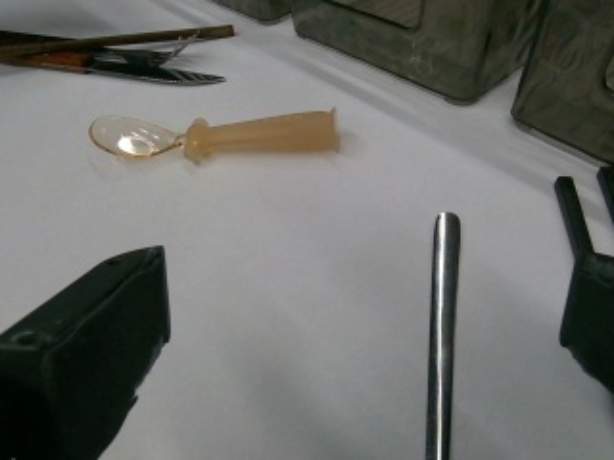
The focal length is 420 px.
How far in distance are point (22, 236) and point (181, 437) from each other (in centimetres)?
13.3

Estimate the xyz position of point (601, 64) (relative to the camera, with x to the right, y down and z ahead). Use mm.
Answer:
(115, -65, 157)

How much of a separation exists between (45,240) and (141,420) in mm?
107

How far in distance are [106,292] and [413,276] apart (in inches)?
4.48

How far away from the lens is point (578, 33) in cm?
15.7

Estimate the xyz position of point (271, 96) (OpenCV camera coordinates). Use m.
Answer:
(-0.021, -0.080, 0.250)

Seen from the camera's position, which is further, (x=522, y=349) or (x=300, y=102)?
(x=300, y=102)

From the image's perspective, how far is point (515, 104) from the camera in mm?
198

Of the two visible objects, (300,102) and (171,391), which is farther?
(300,102)

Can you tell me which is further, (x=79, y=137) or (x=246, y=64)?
(x=246, y=64)

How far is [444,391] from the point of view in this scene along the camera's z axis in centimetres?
12.7

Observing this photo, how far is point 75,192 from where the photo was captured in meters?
0.21

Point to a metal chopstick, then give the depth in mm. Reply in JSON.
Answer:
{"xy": [442, 317], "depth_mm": 144}

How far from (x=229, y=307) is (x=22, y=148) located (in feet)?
0.60

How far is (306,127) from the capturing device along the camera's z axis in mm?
203

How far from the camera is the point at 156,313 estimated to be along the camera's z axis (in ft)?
0.27

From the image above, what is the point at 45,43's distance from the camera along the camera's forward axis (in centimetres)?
31.2

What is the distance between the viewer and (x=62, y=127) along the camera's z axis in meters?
0.26

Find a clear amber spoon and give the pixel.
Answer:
[233,135]
